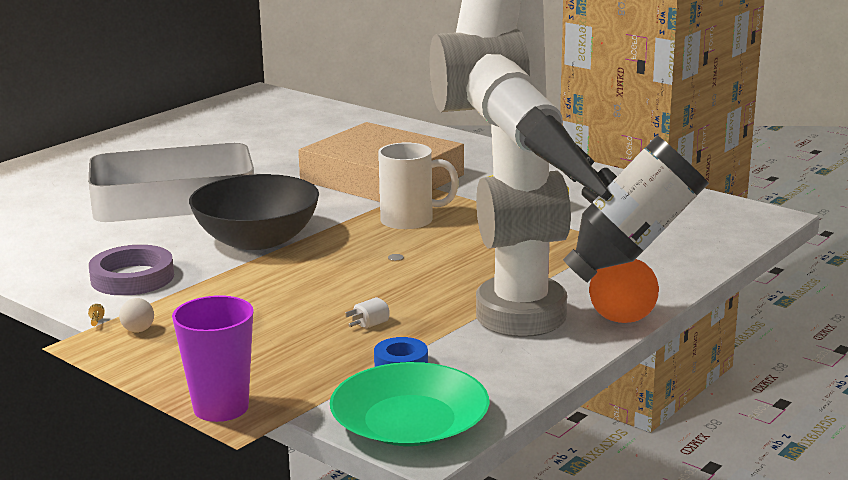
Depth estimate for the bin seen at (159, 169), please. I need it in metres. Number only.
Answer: 1.97
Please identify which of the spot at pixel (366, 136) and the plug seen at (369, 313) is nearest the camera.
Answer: plug seen at (369, 313)
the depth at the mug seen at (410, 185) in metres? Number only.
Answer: 1.77
